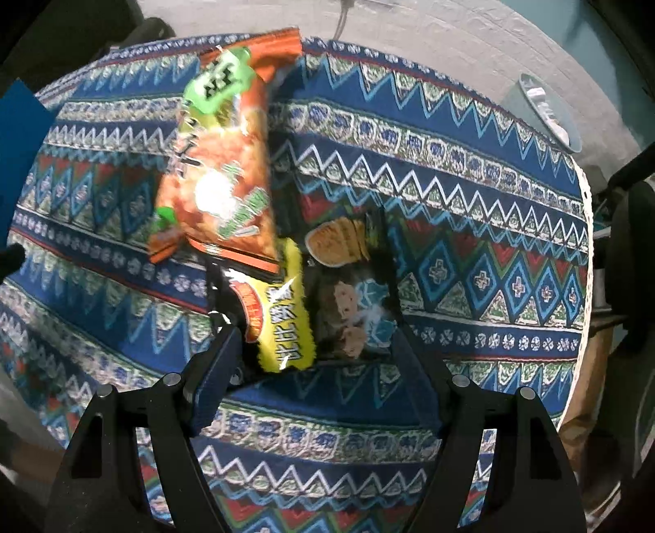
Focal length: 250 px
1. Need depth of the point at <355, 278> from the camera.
12.2 centimeters
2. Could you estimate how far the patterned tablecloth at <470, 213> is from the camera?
15.5 centimeters
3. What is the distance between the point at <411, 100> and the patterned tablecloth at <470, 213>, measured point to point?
9.6 centimeters
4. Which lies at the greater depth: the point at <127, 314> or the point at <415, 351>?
the point at <127, 314>
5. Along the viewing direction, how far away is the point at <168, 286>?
14.1 centimeters
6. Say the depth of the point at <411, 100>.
15.3 centimeters
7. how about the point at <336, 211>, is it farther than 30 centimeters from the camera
no
